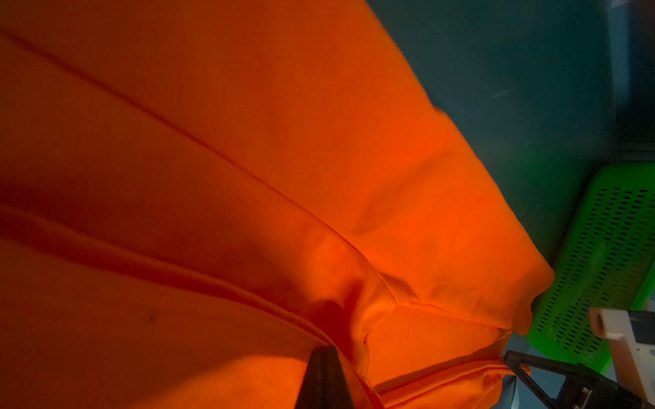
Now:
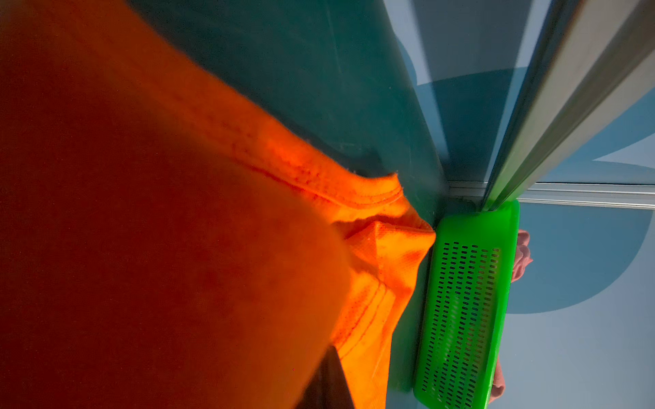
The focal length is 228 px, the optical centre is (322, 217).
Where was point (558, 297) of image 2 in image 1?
out of view
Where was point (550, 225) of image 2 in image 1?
out of view
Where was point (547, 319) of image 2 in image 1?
out of view
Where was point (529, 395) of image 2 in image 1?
out of view
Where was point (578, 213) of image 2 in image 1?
out of view
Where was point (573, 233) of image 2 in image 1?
out of view
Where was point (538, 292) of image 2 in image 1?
out of view
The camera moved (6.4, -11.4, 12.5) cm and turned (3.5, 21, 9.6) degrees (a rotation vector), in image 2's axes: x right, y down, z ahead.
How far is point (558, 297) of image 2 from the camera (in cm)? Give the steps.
Match in image 1: out of view, so can't triangulate
Estimated depth ≈ 47.8 cm
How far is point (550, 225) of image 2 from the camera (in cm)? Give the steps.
Match in image 1: out of view, so can't triangulate
Estimated depth ≈ 48.1 cm
